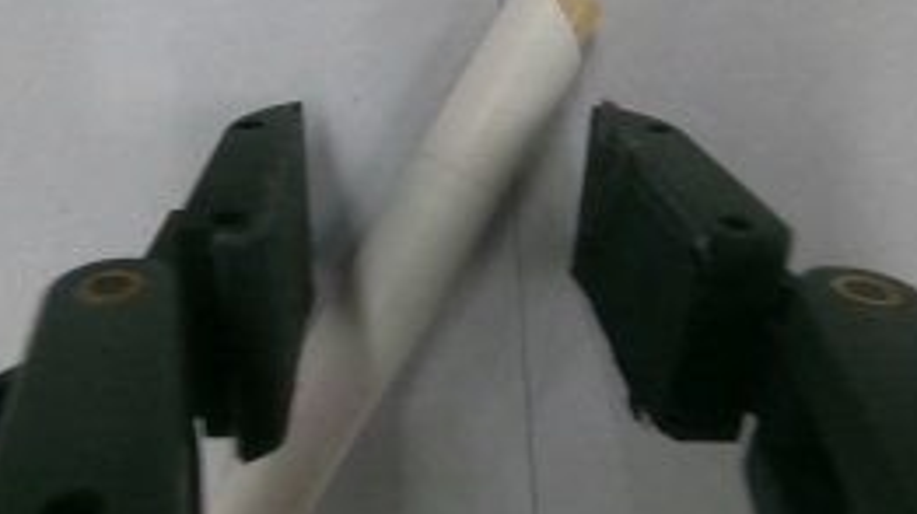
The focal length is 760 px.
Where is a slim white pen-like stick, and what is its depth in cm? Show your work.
Position in the image: (526, 61)
Opposite edges: (344, 280), (422, 326)
Size in pixels = sqrt((422 - 344)**2 + (326 - 280)**2) = 91 px
Physical size ~ 1.2 cm
Depth = focal length * physical size / size in pixels = 760 * 1.2 / 91 = 10.0 cm
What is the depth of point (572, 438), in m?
0.111
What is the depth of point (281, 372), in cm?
7.5
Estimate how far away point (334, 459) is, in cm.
10.4
